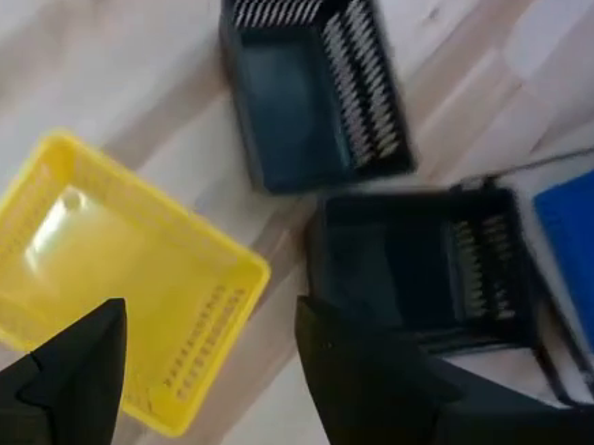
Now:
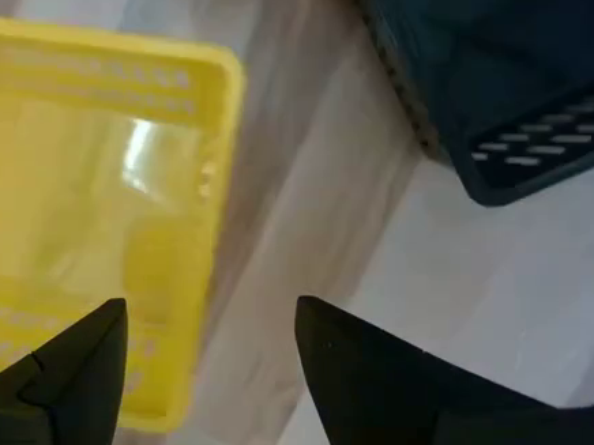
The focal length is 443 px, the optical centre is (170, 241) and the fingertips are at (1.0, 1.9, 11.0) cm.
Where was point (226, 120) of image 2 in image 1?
[253, 297]
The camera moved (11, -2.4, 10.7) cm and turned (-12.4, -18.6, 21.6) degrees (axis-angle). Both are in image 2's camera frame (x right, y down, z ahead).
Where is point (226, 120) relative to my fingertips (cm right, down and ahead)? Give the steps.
In image 1: (253, 297)
Lens distortion: small
Corrected for the turn = (253, 297) rotated by (12.4, 18.6, -21.6) degrees = (414, 134)
Shift in x = 414 − 226 = 188 px
Pixels from centre = 414 − 170 = 244 px
Depth = (focal length × move right − pixels from centre × move ahead) ÷ shift = (443 × 11 − 244 × 10.7) ÷ 188 = (4873 − 2610.8) ÷ 188 = 2262.2 ÷ 188 = 12.0 cm
Right of the camera = (x − centre x) × depth ÷ focal length = (226 − 170) × 12.0 ÷ 443 = 1.5 cm
Down from the camera = (y − centre y) × depth ÷ focal length = (120 − 241) × 12.0 ÷ 443 = -3.3 cm
From the fingertips = (right, down, depth) − fingertips = (1.5, -3.3, 12.0) − (1.0, 1.9, 11.0) = (0.5, -5.2, 1.0) cm
Between the fingers? no
